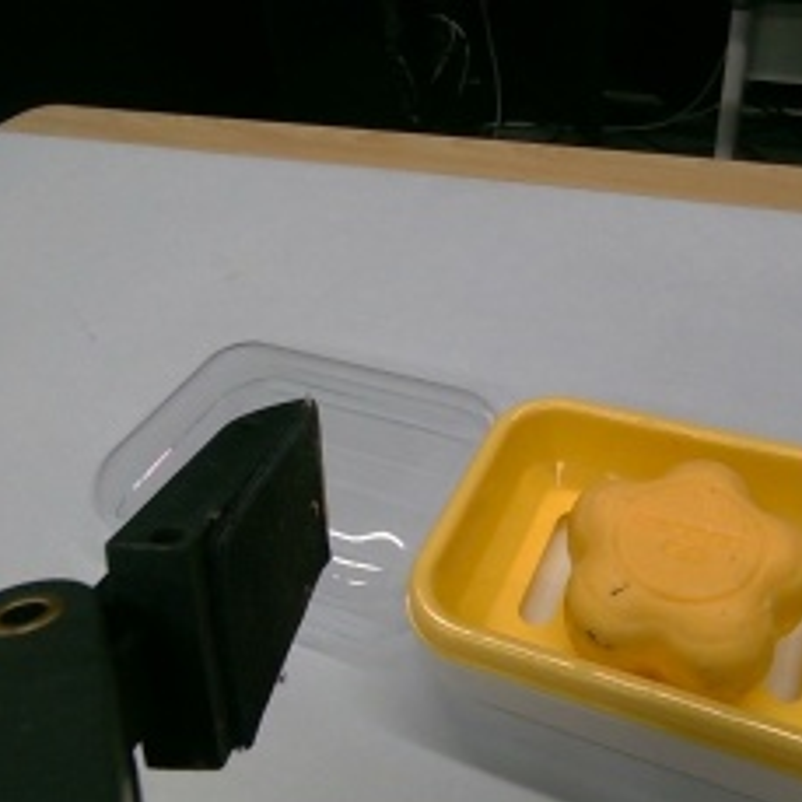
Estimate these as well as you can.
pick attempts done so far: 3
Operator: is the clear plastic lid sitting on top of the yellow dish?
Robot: no, it's beside it
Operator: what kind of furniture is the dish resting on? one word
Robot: table
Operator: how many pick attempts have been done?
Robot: 3 attempts
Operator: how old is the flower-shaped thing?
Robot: can't tell from the photo
Operator: Depth of the soap at <691, 572> from the viewer, in metres? Answer in a sentence.
Robot: As far as I can tell, the soap at <691, 572> is 0.183 m from the camera.
